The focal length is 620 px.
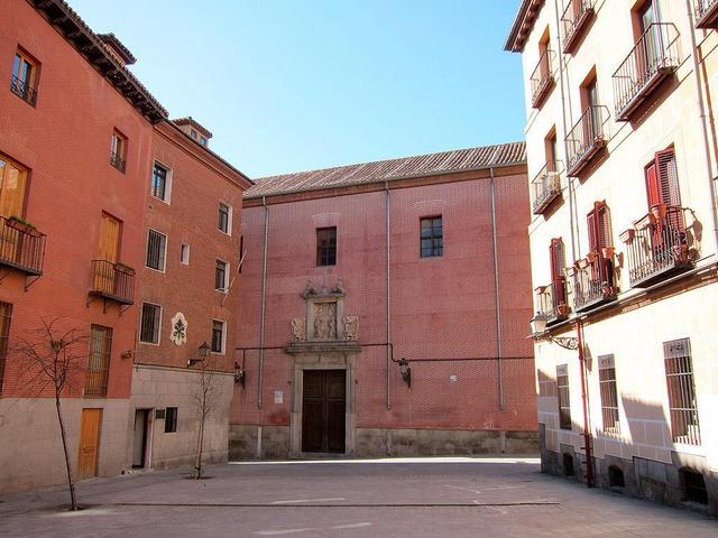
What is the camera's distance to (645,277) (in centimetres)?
1021

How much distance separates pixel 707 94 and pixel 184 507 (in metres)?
11.1

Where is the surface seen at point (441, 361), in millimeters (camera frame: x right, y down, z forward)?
(3231, 3627, 24203)

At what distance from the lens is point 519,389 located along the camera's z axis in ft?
75.8

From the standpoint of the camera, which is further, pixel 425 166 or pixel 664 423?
pixel 425 166

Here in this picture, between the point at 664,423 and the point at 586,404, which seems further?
the point at 586,404

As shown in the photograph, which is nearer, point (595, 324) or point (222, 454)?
point (595, 324)

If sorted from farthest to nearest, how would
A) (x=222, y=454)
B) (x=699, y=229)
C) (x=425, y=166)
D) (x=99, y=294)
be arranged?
(x=425, y=166) > (x=222, y=454) > (x=99, y=294) > (x=699, y=229)

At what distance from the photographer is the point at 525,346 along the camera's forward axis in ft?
76.7

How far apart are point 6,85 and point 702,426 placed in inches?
568

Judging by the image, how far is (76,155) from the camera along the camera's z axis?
606 inches

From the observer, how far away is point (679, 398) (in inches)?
393

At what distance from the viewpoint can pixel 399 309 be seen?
82.9 ft

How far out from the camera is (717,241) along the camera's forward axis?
8.66m

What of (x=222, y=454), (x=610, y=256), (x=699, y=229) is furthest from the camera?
(x=222, y=454)

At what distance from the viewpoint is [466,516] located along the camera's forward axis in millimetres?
9773

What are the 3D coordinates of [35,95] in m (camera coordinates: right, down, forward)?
(-7.35, -3.94, 14.03)

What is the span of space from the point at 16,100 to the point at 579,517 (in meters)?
13.6

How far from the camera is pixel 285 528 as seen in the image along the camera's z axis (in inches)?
352

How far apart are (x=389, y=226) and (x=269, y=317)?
21.7 ft

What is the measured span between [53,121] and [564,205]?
1240 centimetres

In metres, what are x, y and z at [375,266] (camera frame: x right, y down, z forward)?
(0.69, -0.12, 26.16)

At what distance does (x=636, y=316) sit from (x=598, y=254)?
1697mm
